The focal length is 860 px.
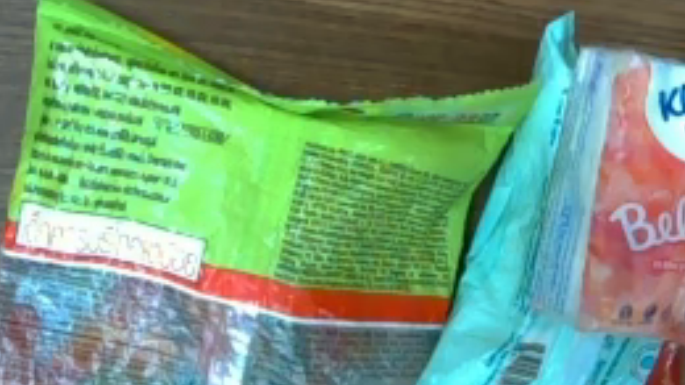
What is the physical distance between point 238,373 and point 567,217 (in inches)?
3.91

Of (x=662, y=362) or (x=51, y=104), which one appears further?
(x=662, y=362)

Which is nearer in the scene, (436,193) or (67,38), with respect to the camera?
(67,38)

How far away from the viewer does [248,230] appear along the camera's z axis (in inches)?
9.27

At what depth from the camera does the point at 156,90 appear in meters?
0.225

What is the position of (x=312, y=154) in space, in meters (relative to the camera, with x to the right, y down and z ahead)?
(-0.008, -0.011, 0.235)

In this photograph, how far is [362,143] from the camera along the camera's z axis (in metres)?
0.238

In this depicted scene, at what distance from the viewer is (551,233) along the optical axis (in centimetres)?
23.0

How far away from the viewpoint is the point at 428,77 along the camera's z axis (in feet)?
0.885

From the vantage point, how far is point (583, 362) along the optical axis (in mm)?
257

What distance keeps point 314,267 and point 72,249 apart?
0.065 meters

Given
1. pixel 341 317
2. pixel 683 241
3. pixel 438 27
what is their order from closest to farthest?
pixel 683 241
pixel 341 317
pixel 438 27

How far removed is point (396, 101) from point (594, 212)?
0.064m

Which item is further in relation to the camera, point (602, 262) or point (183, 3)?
point (183, 3)

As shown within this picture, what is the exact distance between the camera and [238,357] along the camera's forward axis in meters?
0.243

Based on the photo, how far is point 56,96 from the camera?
0.745 feet

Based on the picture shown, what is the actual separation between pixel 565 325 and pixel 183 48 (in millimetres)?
134

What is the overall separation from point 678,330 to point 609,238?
0.036 m

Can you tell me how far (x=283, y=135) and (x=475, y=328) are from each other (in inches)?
3.03

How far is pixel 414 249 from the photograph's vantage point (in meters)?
0.249

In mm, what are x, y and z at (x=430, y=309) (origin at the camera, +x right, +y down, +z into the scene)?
(26, 33, 253)

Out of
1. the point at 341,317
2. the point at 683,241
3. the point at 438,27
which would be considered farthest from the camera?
the point at 438,27

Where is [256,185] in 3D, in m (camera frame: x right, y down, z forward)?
(-0.023, -0.002, 0.233)
